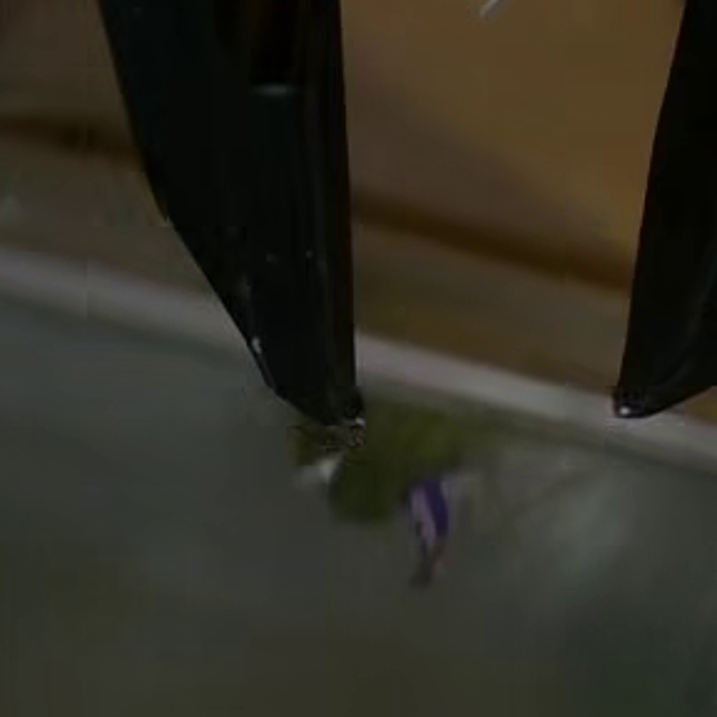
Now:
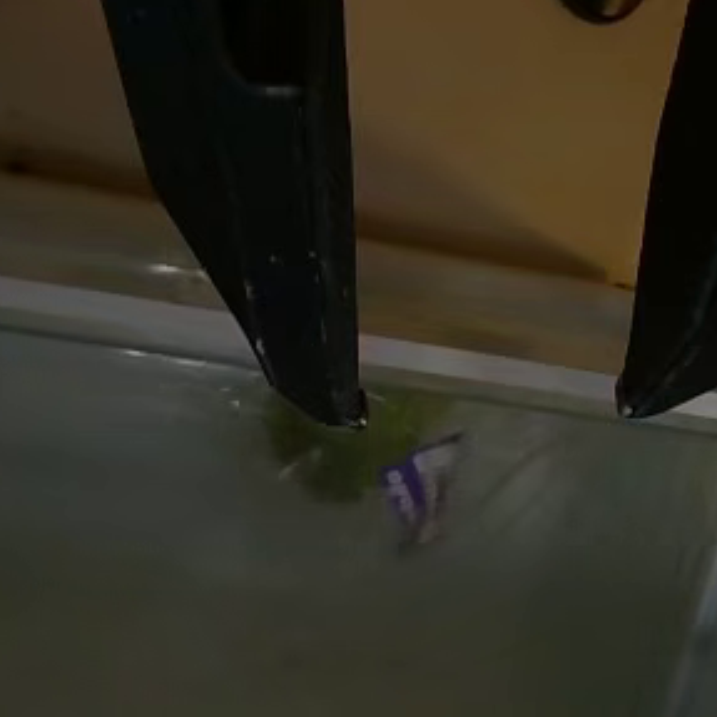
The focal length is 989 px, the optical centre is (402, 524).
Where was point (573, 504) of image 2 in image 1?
[599, 551]
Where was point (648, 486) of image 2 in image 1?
[688, 540]
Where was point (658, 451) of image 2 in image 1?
[702, 501]
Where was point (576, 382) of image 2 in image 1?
[606, 412]
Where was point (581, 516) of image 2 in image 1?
[607, 566]
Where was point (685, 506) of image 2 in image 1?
out of view
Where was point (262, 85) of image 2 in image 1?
on the gripper
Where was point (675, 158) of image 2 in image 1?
on the gripper
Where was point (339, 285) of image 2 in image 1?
on the gripper
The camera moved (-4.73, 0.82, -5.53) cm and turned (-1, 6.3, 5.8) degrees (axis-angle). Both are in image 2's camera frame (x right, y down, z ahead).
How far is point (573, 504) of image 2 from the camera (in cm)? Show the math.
In image 1: (599, 551)
Lens distortion: small
With the camera's turn undone = (599, 551) rotated by (1, -6.3, -5.8) degrees = (489, 519)
Disparity in x = 489 - 573 = -84 px
Pixels from centre = 489 - 402 = 87 px
Depth = (focal length * move right - pixels from centre * move ahead) / disparity = (989 * (-4.73) - 87 * (-5.53)) / (-84) = (-4677.97 - (-481.11)) / (-84) = -4196.86 / (-84) = 50.0 cm
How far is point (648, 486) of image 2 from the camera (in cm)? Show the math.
In image 1: (688, 540)
Lens distortion: small
With the camera's turn undone = (688, 540) rotated by (1, -6.3, -5.8) degrees = (573, 500)
Disparity in x = 573 - 648 = -75 px
Pixels from centre = 573 - 402 = 171 px
Depth = (focal length * move right - pixels from centre * move ahead) / disparity = (989 * (-4.73) - 171 * (-5.53)) / (-75) = (-4677.97 - (-945.63)) / (-75) = -3732.34 / (-75) = 49.8 cm
